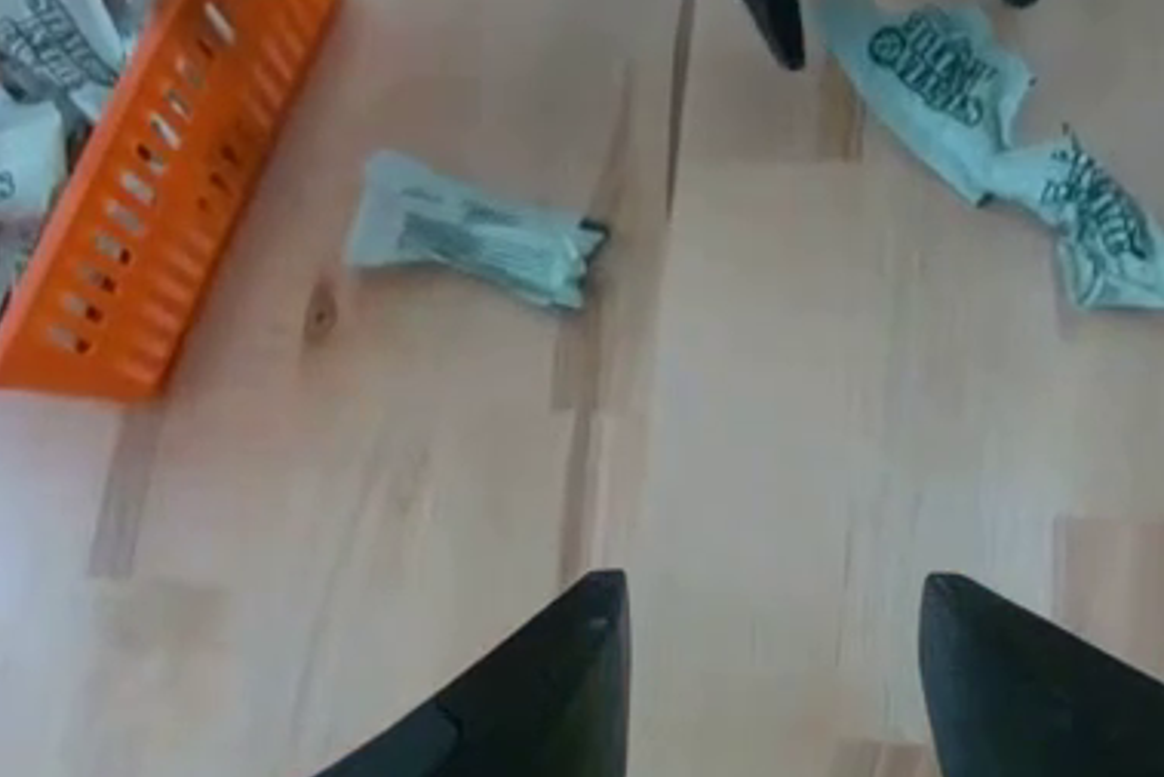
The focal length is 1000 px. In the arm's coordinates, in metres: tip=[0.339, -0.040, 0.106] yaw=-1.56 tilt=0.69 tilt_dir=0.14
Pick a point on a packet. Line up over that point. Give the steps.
Packet: at (941, 84)
Spot straight below the gripper: (794, 696)
Offset right in the picture: about 0.038 m
Offset up in the picture: about 0.130 m
Picture right, in the arm's axes = (cos(yaw), sin(yaw)) = (cos(-1.56), sin(-1.56)) = (0.011, -1.000)
Picture up, in the arm's axes = (-sin(yaw), cos(yaw)) = (1.000, 0.011)
Move = offset right * picture right + offset up * picture up = 0.038 * (0.011, -1.000) + 0.130 * (1.000, 0.011) = (0.130, -0.037) m
New position = tip + move = (0.339, -0.040) + (0.130, -0.037) = (0.469, -0.077) m
Length of the move = sqrt(0.130^2 + (-0.037)^2) = 0.135 m
Lined up before the move (within 0.02 m)? 0.135 >= 0.02, so no
